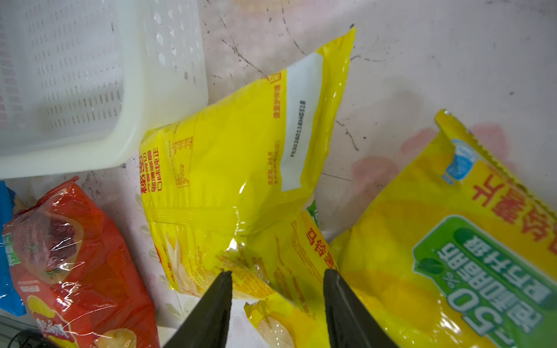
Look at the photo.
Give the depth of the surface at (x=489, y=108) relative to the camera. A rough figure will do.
13 cm.
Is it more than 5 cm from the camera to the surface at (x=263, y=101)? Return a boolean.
True
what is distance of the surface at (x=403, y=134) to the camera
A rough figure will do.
15 cm.
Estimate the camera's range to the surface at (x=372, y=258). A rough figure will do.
12 cm.
